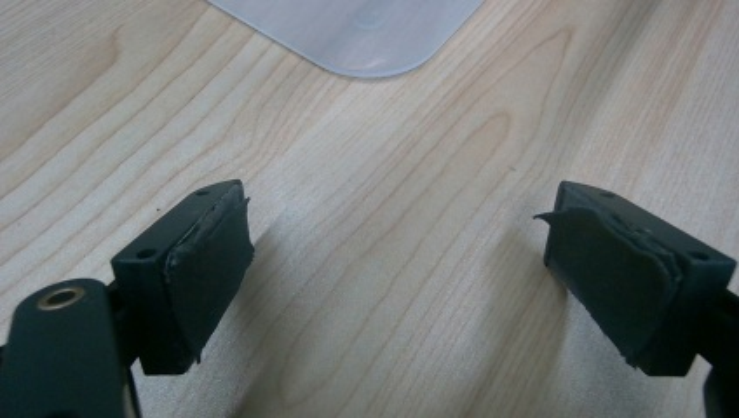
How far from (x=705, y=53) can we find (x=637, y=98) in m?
0.04

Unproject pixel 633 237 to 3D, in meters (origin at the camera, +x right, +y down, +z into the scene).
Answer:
(0.048, 0.005, 0.068)

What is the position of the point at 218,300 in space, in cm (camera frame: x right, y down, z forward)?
(-3.1, 1.9, 7.8)

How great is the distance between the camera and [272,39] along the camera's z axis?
13.4 centimetres

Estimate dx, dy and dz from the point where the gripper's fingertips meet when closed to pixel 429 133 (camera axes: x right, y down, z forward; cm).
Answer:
(0.9, -2.6, 0.6)

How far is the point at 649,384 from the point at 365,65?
0.12 meters

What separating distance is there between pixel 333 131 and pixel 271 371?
70mm

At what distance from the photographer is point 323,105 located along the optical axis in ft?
0.40

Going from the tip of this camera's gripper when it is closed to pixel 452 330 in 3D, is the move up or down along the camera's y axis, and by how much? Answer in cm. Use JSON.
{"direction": "down", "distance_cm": 2.8}

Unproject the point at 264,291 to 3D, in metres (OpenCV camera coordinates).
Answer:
(-0.027, 0.021, 0.097)

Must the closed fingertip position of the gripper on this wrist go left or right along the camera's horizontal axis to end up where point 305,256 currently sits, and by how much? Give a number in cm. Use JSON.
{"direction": "left", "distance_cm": 2.7}

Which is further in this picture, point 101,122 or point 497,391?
point 101,122

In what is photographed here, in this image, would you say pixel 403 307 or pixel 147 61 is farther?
pixel 147 61

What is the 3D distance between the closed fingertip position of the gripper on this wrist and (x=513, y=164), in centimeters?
3.7

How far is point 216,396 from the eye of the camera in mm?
87

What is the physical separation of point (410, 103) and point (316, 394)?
0.09m

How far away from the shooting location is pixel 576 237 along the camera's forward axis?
0.270 feet

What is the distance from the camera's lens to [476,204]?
107 mm

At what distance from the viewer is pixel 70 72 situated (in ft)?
0.42

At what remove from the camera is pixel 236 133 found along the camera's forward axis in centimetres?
11.7

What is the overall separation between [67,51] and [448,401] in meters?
0.17

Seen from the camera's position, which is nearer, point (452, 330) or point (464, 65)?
point (452, 330)

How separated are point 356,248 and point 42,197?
0.300 feet

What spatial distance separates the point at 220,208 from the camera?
80 mm

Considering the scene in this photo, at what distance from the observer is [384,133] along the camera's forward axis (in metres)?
0.12
